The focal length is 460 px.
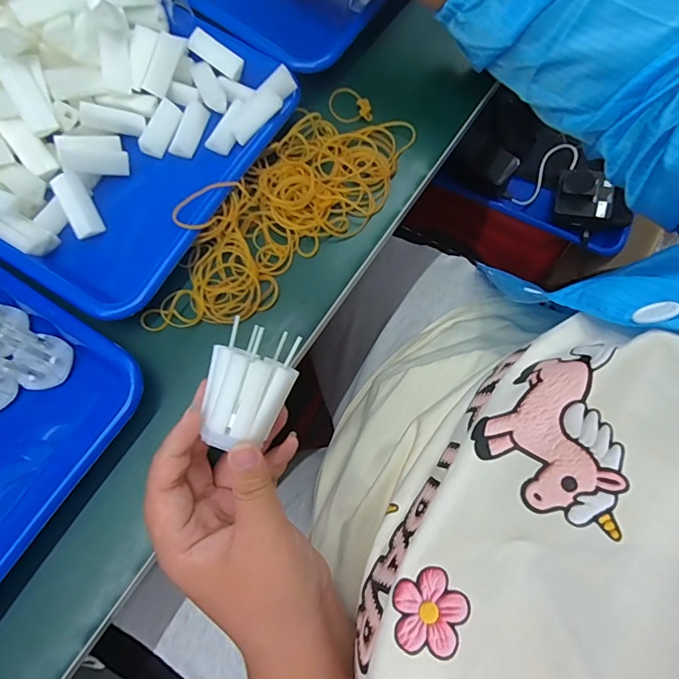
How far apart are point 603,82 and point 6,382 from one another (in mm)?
464

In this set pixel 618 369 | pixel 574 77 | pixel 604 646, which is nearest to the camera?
pixel 604 646

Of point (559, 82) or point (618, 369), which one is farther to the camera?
point (559, 82)

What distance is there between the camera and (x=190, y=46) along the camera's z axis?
0.37m

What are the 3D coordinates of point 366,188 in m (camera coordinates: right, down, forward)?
(0.022, -0.122, 0.370)

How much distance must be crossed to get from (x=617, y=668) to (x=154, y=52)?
0.46 m

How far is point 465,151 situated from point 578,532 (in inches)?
22.80

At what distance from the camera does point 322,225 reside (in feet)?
1.17

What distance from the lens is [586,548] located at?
0.19 m

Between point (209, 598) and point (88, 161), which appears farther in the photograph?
point (88, 161)

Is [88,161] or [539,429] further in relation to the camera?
[88,161]

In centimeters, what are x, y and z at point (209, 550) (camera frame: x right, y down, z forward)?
(-7.2, 11.7, 25.4)

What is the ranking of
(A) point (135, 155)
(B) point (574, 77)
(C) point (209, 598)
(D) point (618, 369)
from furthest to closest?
1. (A) point (135, 155)
2. (B) point (574, 77)
3. (C) point (209, 598)
4. (D) point (618, 369)

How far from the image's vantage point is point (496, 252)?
75.8 centimetres

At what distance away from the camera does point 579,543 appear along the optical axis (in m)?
0.20

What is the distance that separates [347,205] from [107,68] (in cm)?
20.8

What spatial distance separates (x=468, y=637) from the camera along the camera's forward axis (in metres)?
0.20

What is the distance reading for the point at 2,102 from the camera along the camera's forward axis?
326mm

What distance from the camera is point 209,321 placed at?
343 millimetres

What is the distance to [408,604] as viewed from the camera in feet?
0.68

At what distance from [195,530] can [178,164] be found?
0.28 metres

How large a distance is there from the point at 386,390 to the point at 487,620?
0.738ft

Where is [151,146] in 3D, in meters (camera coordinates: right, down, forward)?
(-0.149, -0.153, 0.362)
